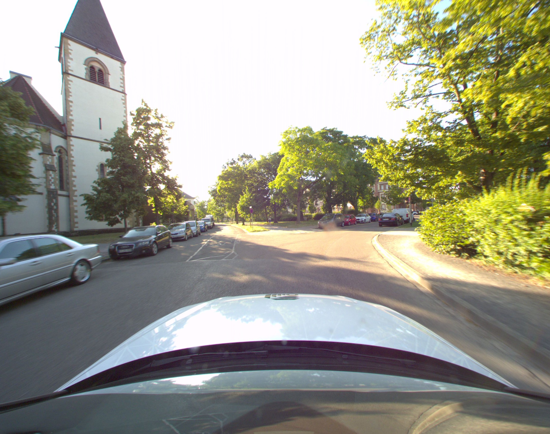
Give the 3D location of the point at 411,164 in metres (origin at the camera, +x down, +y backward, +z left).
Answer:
(-1.74, -7.10, -4.56)

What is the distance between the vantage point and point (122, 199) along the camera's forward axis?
15.6 meters

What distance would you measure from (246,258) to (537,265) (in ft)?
22.6

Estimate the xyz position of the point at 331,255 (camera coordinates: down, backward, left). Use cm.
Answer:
(145, -768, -198)

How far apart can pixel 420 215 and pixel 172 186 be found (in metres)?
24.0

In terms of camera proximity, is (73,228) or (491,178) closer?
(491,178)

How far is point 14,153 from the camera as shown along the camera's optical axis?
702 cm

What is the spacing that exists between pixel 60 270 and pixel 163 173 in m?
24.3

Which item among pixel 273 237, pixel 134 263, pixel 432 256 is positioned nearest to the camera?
pixel 432 256

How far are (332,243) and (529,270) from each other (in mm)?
7344

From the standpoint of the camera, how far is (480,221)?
4.83 m

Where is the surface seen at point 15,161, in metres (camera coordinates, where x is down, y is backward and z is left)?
(-1.99, -7.59, 9.71)

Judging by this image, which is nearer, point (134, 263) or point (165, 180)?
point (134, 263)

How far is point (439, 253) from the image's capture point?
648cm

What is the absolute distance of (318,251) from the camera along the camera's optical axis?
862 centimetres

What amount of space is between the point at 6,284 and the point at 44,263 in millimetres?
757

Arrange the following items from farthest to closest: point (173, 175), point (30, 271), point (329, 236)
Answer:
point (173, 175) → point (329, 236) → point (30, 271)

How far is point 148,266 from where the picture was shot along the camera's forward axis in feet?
23.6

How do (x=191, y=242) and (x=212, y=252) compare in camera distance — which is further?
(x=191, y=242)

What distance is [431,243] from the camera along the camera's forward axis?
285 inches

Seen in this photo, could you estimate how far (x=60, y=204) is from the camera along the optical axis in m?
24.0

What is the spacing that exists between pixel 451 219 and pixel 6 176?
46.5 ft

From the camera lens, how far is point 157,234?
10464 millimetres
